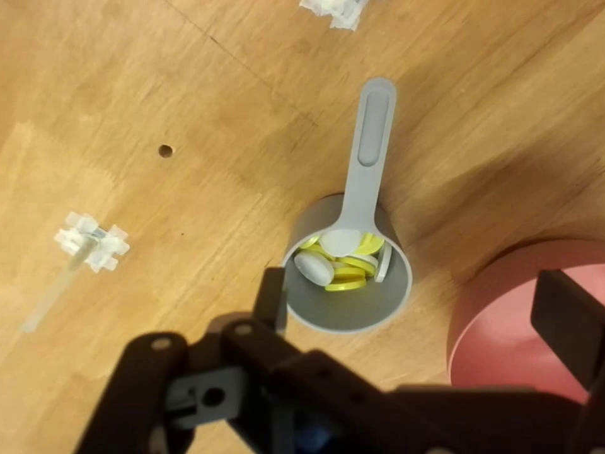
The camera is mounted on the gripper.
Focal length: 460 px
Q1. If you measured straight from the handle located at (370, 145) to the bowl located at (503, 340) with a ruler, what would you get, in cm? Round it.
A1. 23 cm.

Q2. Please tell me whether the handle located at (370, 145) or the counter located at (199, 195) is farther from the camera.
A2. The counter.

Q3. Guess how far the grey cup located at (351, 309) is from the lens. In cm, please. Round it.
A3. 32 cm.

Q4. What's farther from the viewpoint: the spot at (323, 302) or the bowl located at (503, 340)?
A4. The bowl located at (503, 340).

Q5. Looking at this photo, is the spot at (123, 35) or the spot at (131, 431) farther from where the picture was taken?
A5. The spot at (123, 35).

